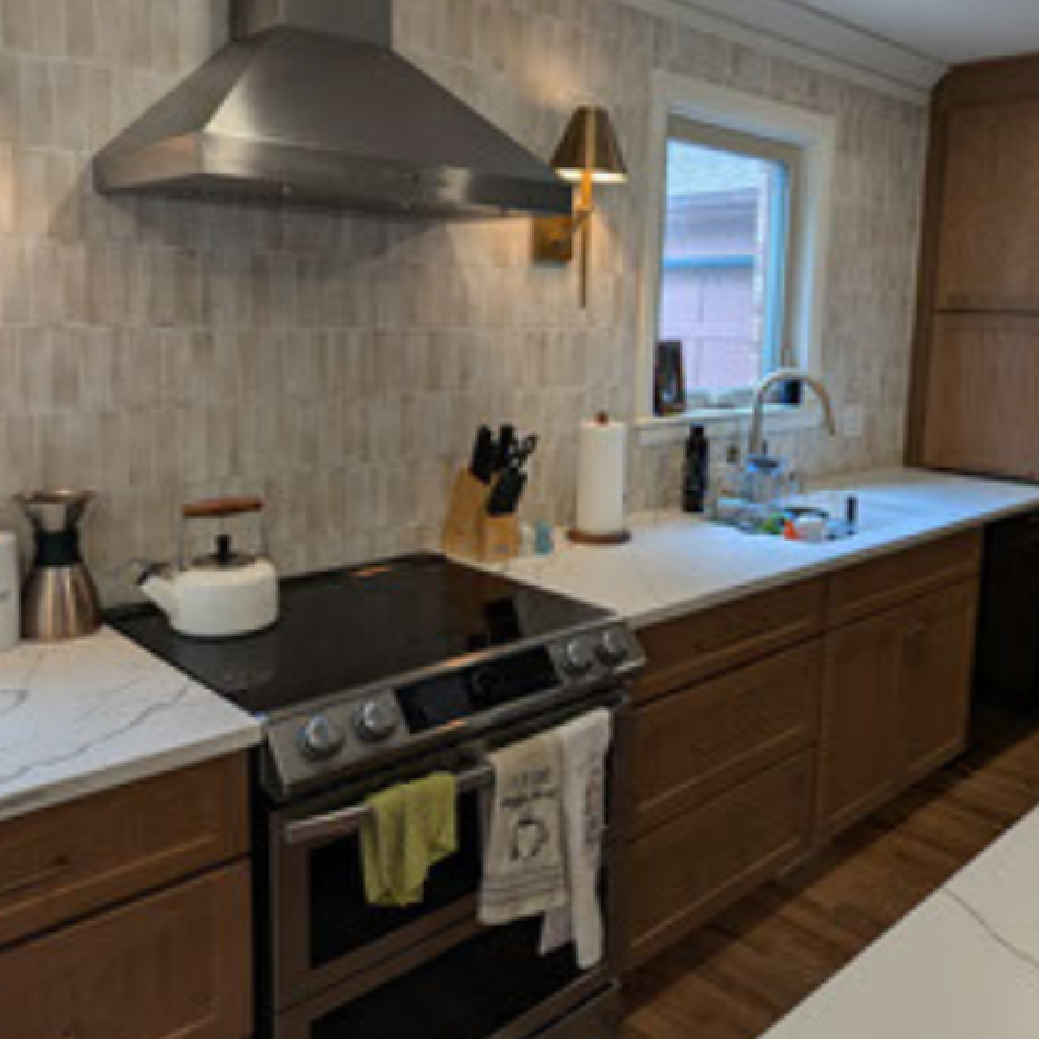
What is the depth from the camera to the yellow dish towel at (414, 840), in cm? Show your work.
Opposite edges: (408, 780), (408, 907)
Actual size across the view ≈ 18.8 cm
Apparent size = 907 − 780 = 127 px
Focal length ≈ 970 px
Depth = focal length × actual size ÷ apparent size = 970 × 18.8 ÷ 127 = 143.6 cm
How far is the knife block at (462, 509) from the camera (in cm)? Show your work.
Opposite edges: (468, 468), (458, 558)
Actual size across the view ≈ 20.7 cm
Apparent size = √((468 − 458)² + (558 − 468)²) = 91 px
Depth = focal length × actual size ÷ apparent size = 970 × 20.7 ÷ 91 = 220.6 cm
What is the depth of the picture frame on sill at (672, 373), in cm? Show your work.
Opposite edges: (670, 339), (669, 416)
Actual size across the view ≈ 23.7 cm
Apparent size = √((670 − 669)² + (416 − 339)²) = 77 px
Depth = focal length × actual size ÷ apparent size = 970 × 23.7 ÷ 77 = 298.6 cm
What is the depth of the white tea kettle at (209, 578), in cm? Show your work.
Opposite edges: (211, 497), (211, 640)
Actual size across the view ≈ 24.7 cm
Apparent size = 640 − 497 = 143 px
Depth = focal length × actual size ÷ apparent size = 970 × 24.7 ÷ 143 = 167.5 cm
